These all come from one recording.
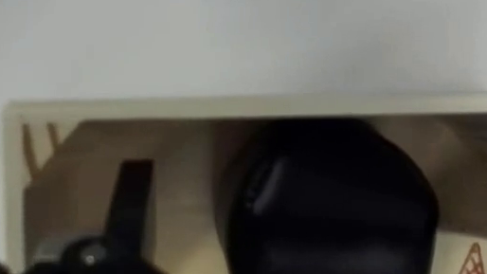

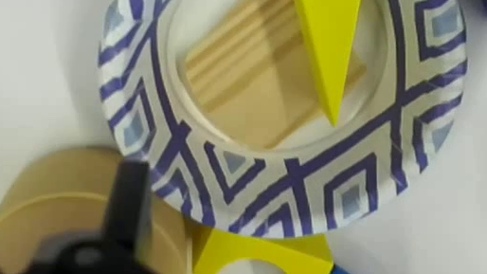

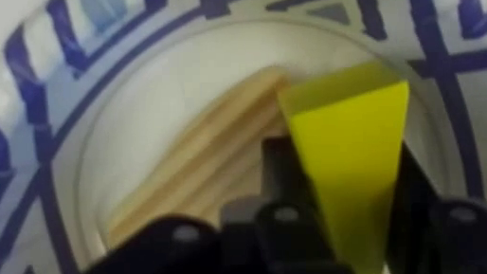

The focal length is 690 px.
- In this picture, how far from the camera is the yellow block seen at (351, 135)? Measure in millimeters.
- ~146 millimeters
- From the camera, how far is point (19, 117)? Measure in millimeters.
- ~147 millimeters
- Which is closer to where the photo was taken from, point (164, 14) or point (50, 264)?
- point (164, 14)
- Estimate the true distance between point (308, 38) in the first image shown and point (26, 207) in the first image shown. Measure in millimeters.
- ~102 millimeters
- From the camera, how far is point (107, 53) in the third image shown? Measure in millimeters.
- ~156 millimeters
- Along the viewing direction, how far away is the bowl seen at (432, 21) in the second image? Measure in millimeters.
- ~282 millimeters
